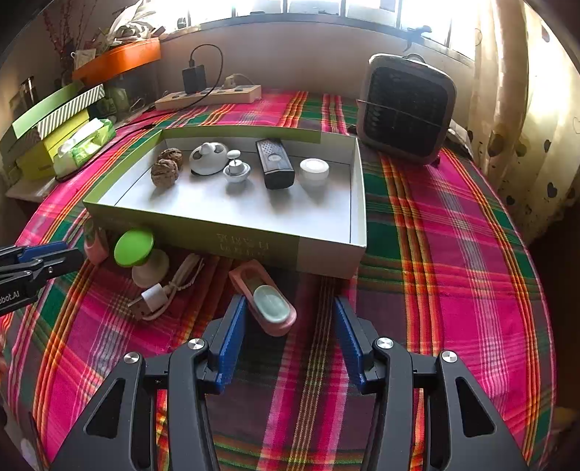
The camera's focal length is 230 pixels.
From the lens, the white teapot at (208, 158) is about 21 cm away.
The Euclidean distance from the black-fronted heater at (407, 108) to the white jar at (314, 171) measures 15 cm.
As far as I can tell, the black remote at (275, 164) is 19 cm from the camera.
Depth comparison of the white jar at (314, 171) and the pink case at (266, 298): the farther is the white jar.
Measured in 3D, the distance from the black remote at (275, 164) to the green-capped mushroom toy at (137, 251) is 13 cm.
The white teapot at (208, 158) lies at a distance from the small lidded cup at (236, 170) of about 4 cm.
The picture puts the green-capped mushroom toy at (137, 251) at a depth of 12 cm.
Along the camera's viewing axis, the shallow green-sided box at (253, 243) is 13 cm out.
